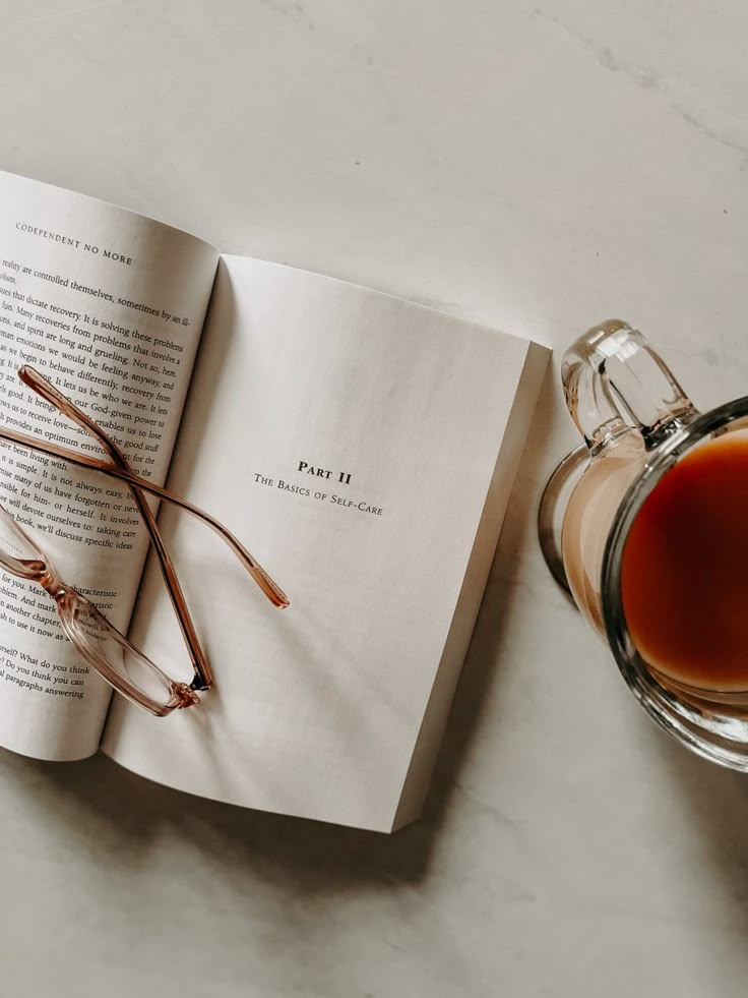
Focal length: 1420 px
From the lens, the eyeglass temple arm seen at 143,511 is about 21.8 inches away.
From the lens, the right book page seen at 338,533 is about 21.8 inches away.
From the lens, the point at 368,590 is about 22.0 inches away.
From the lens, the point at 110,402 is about 21.3 inches away.
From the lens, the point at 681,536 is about 19.5 inches away.
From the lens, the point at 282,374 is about 21.6 inches away.
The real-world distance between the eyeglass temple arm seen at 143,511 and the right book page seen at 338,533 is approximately 3.0 inches.
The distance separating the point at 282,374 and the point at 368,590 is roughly 3.6 inches.
